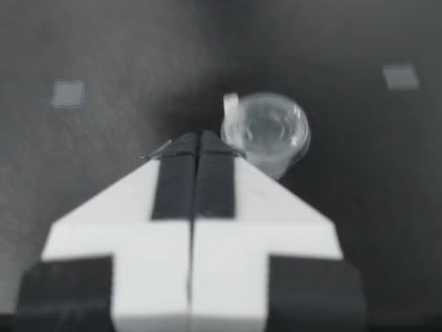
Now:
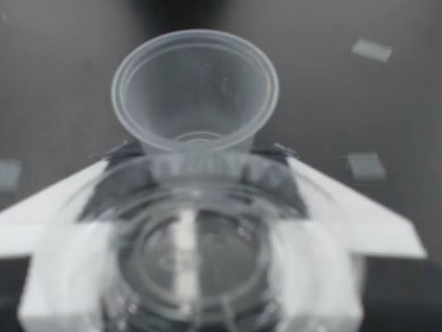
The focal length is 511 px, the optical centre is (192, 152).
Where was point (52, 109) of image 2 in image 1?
[104, 32]
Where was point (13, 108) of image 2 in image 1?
[68, 32]
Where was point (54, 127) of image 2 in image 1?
[108, 50]
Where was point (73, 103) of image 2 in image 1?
[122, 25]
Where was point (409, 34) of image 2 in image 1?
out of view
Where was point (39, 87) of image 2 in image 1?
[89, 10]
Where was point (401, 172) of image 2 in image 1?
[432, 84]
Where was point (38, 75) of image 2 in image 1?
out of view
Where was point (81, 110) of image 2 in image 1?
[130, 31]
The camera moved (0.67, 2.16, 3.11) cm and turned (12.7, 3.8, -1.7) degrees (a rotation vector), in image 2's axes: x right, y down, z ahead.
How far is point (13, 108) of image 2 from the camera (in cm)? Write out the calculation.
Match in image 1: (68, 32)
Lens distortion: small
Corrected for the turn = (68, 32) rotated by (-12.7, -3.8, 1.7) degrees = (37, 142)
Disparity in y = 142 - 108 = 34 px
Pixels from centre = 142 - 152 = -10 px
Depth = (focal length · move down - pixels from centre · move ahead) / disparity = (511 · 2.16 - (-10) · 3.11) / 34 = (1103.76 - (-31.1)) / 34 = 1134.86 / 34 = 33.4 cm
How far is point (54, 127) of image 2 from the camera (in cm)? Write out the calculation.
Match in image 1: (108, 50)
Lens distortion: small
Corrected for the turn = (108, 50) rotated by (-12.7, -3.8, 1.7) degrees = (76, 161)
Disparity in y = 161 - 127 = 34 px
Pixels from centre = 161 - 152 = 9 px
Depth = (focal length · move down - pixels from centre · move ahead) / disparity = (511 · 2.16 - 9 · 3.11) / 34 = (1103.76 - 27.99) / 34 = 1075.77 / 34 = 31.6 cm
